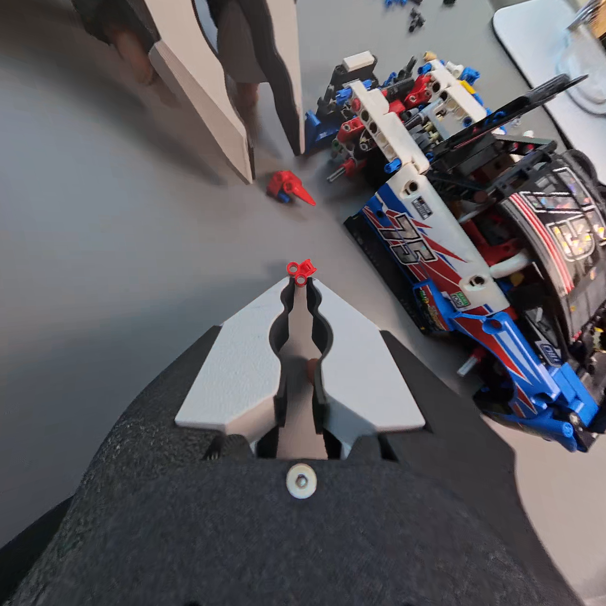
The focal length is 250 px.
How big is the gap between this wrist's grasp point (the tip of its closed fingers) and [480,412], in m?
0.16

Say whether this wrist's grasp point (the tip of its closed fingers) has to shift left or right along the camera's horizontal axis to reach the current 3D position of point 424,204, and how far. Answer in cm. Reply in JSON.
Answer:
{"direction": "right", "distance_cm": 6.7}

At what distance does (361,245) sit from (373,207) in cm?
2.5

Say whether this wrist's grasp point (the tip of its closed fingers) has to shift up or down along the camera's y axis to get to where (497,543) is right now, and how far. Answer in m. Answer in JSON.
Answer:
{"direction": "down", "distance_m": 0.054}

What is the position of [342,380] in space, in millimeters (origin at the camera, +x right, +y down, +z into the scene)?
(12, 23, 75)

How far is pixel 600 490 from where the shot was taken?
0.19 m

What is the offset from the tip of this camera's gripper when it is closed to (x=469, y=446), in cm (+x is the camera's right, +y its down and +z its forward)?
(3.9, 4.8, -9.4)

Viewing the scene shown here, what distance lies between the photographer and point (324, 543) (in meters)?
0.04

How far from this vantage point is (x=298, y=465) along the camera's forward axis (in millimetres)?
52

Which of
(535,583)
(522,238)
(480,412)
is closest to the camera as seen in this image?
(535,583)

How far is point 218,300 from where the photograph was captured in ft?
0.48

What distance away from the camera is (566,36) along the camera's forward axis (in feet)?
0.97

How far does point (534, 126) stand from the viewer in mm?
257

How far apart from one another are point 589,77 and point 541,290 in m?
0.35

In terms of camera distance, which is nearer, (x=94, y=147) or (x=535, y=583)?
(x=535, y=583)

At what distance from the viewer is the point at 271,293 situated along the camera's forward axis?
0.378ft

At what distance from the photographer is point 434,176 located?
0.459 feet

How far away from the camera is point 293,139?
0.16 meters

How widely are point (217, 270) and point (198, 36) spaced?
0.333 feet

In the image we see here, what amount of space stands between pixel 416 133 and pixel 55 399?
0.831 feet

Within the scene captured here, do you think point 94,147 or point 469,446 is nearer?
point 469,446

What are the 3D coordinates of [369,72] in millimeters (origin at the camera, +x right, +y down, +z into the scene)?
(48, -168, 185)

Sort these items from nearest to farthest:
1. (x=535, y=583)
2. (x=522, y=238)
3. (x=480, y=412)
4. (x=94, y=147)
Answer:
(x=535, y=583)
(x=522, y=238)
(x=94, y=147)
(x=480, y=412)

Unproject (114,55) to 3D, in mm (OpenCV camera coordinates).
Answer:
(-116, -153, 157)

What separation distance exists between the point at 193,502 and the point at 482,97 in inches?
14.25

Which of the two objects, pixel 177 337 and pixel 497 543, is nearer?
pixel 497 543

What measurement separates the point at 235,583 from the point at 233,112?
159 mm
